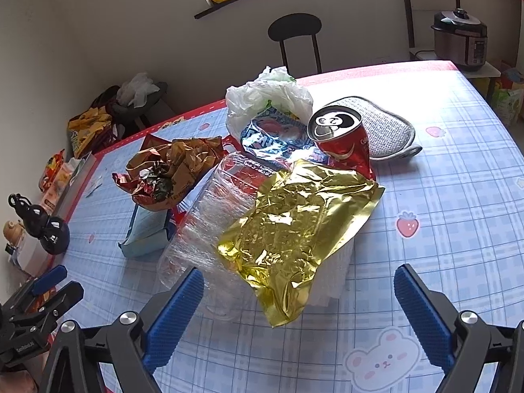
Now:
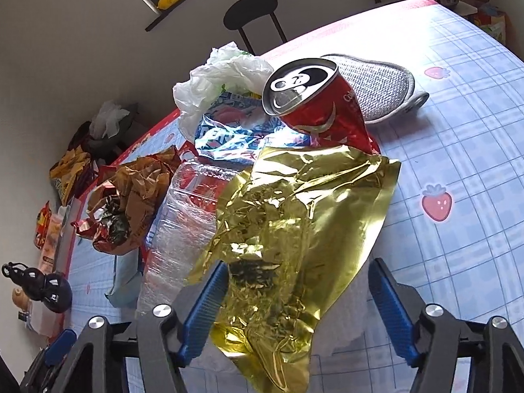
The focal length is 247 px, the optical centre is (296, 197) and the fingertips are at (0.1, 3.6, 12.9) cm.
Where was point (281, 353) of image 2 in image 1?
[292, 282]
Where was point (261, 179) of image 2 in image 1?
[297, 179]
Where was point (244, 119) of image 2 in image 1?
[282, 133]
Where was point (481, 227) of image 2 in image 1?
[435, 247]
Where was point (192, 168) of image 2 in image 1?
[237, 158]
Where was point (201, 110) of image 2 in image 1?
[248, 115]
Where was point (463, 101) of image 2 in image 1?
[448, 158]
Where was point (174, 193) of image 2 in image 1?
[221, 173]
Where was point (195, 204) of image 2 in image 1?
[236, 185]
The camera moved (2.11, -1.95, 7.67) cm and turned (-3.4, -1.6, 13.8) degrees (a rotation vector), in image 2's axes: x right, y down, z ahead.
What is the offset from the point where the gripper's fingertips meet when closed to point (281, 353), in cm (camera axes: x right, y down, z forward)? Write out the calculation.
Match in image 1: (292, 282)
Lens distortion: too large to triangulate
Depth by eye ≈ 9.0 cm
Right of the camera ≈ -0.7 cm
Down from the camera ≈ 6.6 cm
Offset = (right, down, depth) - fingertips = (-0.7, 6.6, 9.0) - (0.1, 3.6, 12.9) = (-0.8, 3.0, -3.9) cm
Is that point where the fingertips would close? no
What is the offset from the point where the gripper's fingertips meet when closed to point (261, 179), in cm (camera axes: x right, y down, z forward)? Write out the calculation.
Match in image 1: (297, 179)
Lens distortion: small
Without the rotation = (297, 179) rotated by (3.4, 1.6, -13.8) degrees = (298, 164)
Disparity in x = 298 - 261 = 37 px
Pixels from centre = 298 - 296 = 2 px
Depth = (focal length × move right - pixels from centre × move ahead) / disparity = (247 × 2.11 - 2 × 7.67) / 37 = (521.17 - 15.34) / 37 = 505.83 / 37 = 13.7 cm
Right of the camera = (x - centre x) × depth / focal length = (261 - 296) × 13.7 / 247 = -1.9 cm
Down from the camera = (y - centre y) × depth / focal length = (179 - 197) × 13.7 / 247 = -1.0 cm
Offset = (right, down, depth) - fingertips = (-1.9, -1.0, 13.7) - (0.1, 3.6, 12.9) = (-2.0, -4.6, 0.8) cm
Is that point where the fingertips would close? no
